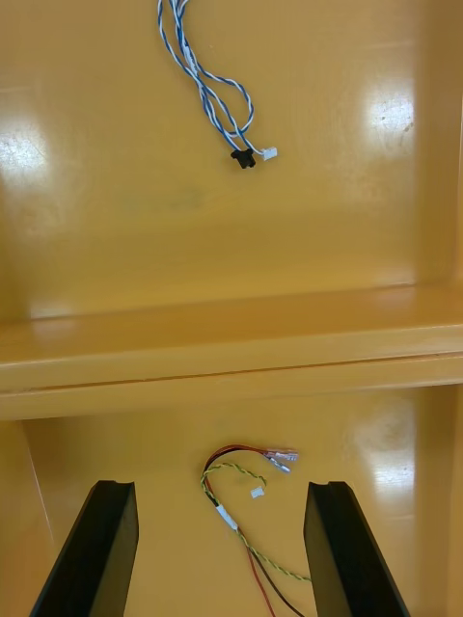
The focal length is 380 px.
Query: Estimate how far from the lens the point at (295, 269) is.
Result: It's about 23.4 centimeters away.
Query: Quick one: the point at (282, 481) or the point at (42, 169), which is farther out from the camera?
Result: The point at (282, 481) is more distant.
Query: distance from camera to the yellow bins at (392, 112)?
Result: Looks like 21.1 centimeters.
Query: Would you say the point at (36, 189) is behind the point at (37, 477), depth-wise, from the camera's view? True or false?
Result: False.
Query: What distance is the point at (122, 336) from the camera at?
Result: Roughly 20.3 centimeters from the viewpoint.
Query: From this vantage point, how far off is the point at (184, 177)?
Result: The camera is 22.1 centimeters from the point at (184, 177).
